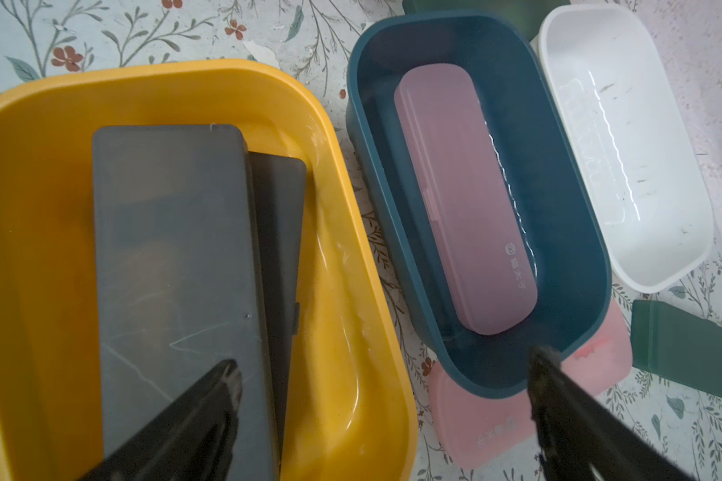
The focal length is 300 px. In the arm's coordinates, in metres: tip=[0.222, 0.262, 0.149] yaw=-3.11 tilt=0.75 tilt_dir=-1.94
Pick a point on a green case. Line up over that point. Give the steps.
Green case: pixel (683, 348)
Where the gripper would land: (324, 322)
Gap right in the picture ≈ 0.379 m
Gap up in the picture ≈ -0.037 m
Picture right, in the arm's axes = (cos(yaw), sin(yaw)) = (cos(-3.11), sin(-3.11)) = (-1.000, -0.032)
Picture up, in the arm's axes = (-sin(yaw), cos(yaw)) = (0.032, -1.000)
Move = gap right × picture right + gap up × picture up = 0.379 × (-1.000, -0.032) + (-0.037) × (0.032, -1.000) = (-0.380, 0.025) m
Target = tip + move = (0.222, 0.262) + (-0.380, 0.025) = (-0.158, 0.287) m
Distance to move = √((-0.380)² + 0.025²) = 0.381 m
Lined up to begin with (within 0.02 m)? 0.381 ≥ 0.02, so no
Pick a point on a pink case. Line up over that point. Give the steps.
Pink case: pixel (443, 122)
Where the gripper would land: (324, 322)
Gap right in the picture ≈ 0.090 m
Gap up in the picture ≈ 0.151 m
Picture right, in the arm's axes = (cos(yaw), sin(yaw)) = (cos(-3.11), sin(-3.11)) = (-1.000, -0.032)
Picture up, in the arm's axes = (-sin(yaw), cos(yaw)) = (0.032, -1.000)
Move = gap right × picture right + gap up × picture up = 0.090 × (-1.000, -0.032) + 0.151 × (0.032, -1.000) = (-0.085, -0.154) m
Target = tip + move = (0.222, 0.262) + (-0.085, -0.154) = (0.137, 0.108) m
Distance to move = √((-0.085)² + (-0.154)²) = 0.176 m
Lined up to begin with (within 0.02 m)? 0.176 ≥ 0.02, so no
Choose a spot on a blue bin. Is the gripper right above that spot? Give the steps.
Blue bin: pixel (466, 38)
Where the gripper would land: (324, 322)
Gap right in the picture ≈ 0.102 m
Gap up in the picture ≈ 0.214 m
Picture right, in the arm's axes = (cos(yaw), sin(yaw)) = (cos(-3.11), sin(-3.11)) = (-1.000, -0.032)
Picture up, in the arm's axes = (-sin(yaw), cos(yaw)) = (0.032, -1.000)
Move = gap right × picture right + gap up × picture up = 0.102 × (-1.000, -0.032) + 0.214 × (0.032, -1.000) = (-0.095, -0.217) m
Target = tip + move = (0.222, 0.262) + (-0.095, -0.217) = (0.127, 0.045) m
Distance to move = √((-0.095)² + (-0.217)²) = 0.237 m
Lined up (within 0.02 m)? 0.237 ≥ 0.02, so no
